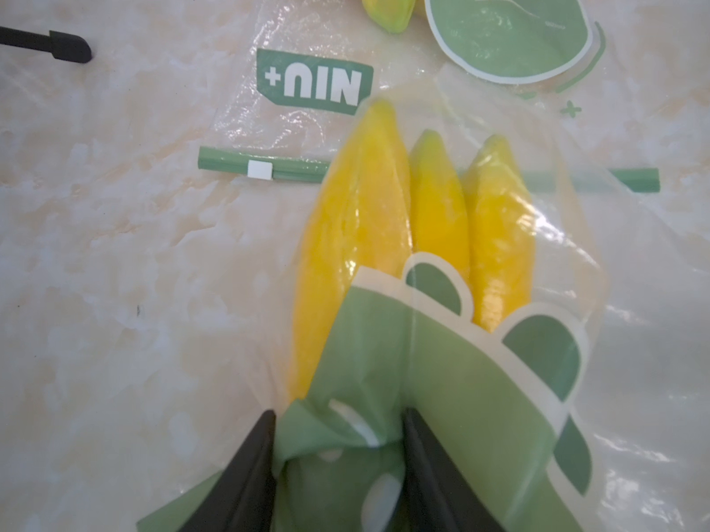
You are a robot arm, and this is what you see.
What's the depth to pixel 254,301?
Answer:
Roughly 165 millimetres.
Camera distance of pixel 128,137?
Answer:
Roughly 192 millimetres.
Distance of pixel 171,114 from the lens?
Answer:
Roughly 195 millimetres.
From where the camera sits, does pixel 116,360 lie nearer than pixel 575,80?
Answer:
Yes.
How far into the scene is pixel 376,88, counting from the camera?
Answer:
Roughly 196 millimetres.
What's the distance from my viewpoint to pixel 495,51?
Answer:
Roughly 178 millimetres.
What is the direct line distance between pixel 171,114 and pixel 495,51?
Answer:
Roughly 210 millimetres.
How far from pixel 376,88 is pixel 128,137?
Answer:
Roughly 169 millimetres.
